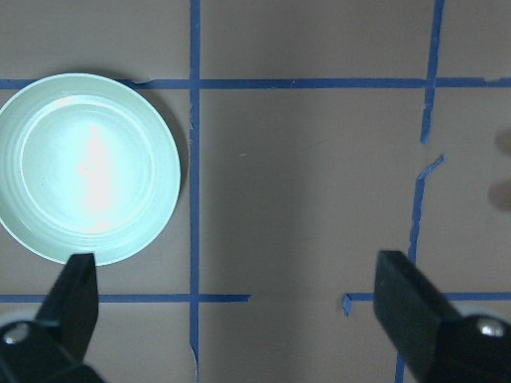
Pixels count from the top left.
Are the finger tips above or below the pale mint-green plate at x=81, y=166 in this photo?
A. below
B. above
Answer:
A
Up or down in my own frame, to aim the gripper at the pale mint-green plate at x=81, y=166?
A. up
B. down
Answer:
B
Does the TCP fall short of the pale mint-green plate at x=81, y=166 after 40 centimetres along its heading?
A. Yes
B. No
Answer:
B
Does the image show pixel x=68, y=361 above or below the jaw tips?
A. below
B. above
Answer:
A
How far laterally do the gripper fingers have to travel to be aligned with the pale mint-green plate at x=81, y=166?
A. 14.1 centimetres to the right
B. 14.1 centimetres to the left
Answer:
B
